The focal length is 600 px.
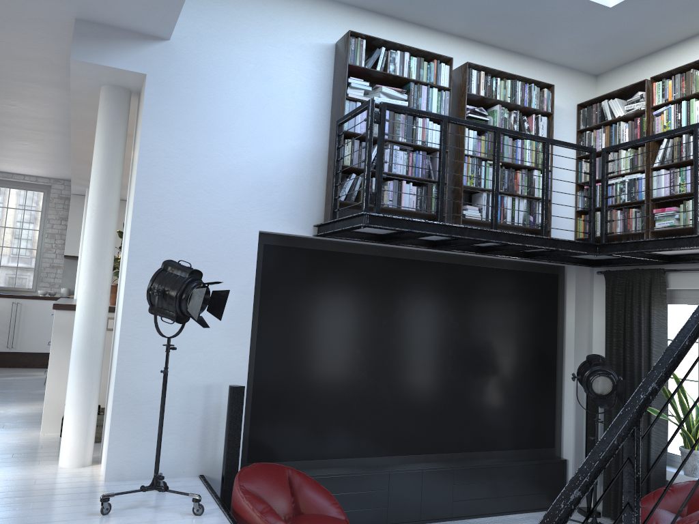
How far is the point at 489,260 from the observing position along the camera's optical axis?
5.95 meters

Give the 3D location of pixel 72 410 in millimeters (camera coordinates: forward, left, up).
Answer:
(4608, 2114, -1316)

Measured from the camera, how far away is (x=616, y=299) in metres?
5.92

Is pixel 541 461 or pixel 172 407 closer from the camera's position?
pixel 172 407

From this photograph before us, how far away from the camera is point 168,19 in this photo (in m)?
4.35

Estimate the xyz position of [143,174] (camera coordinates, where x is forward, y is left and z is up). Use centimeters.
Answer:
(454, 155, 48)

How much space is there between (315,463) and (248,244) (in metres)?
1.91

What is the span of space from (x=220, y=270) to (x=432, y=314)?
2049 millimetres

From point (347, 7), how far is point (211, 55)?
136 cm

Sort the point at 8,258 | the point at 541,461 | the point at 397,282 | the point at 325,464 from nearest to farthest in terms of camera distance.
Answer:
the point at 325,464 → the point at 397,282 → the point at 541,461 → the point at 8,258

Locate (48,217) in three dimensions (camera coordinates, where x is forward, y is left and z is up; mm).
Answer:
(10798, 5380, 365)

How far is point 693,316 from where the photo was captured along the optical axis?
1.60 metres

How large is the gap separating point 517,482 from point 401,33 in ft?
14.4

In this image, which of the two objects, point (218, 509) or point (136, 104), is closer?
point (218, 509)

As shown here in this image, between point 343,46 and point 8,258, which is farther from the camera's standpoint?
point 8,258

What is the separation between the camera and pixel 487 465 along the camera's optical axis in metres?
5.66

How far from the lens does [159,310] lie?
3.92 m

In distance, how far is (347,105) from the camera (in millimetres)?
5003

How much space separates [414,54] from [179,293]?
10.0 ft

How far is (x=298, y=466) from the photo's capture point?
16.3 ft

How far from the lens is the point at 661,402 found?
5400 mm

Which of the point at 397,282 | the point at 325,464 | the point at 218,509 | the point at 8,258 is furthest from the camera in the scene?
the point at 8,258

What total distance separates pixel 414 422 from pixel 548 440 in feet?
5.22
